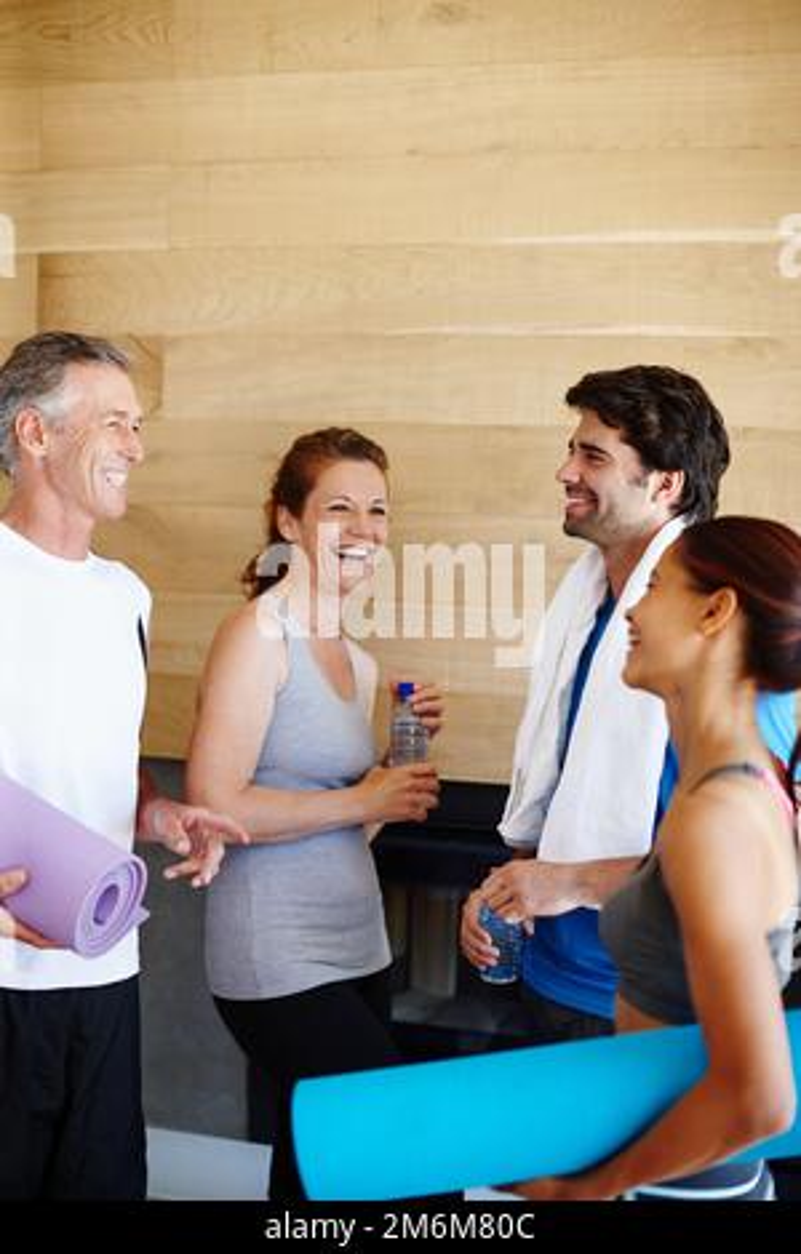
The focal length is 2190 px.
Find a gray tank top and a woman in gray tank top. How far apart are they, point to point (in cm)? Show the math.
Gray tank top: pixel (303, 876), depth ≈ 315.4 cm
Woman in gray tank top: pixel (305, 791), depth ≈ 314.6 cm
Offset across the image ≈ 12.4 cm
Depth offset = 315.4 - 314.6 = 0.8 cm
Total distance = √(offset across the image² + depth offset²) = √(12.4² + 0.8²) = 12.4 cm
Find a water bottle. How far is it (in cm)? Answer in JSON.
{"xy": [503, 948], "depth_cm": 285.6}
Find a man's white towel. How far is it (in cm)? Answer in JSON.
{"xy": [599, 735], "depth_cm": 266.3}
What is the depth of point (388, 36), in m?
3.41
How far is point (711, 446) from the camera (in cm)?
274.7
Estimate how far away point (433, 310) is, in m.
3.40
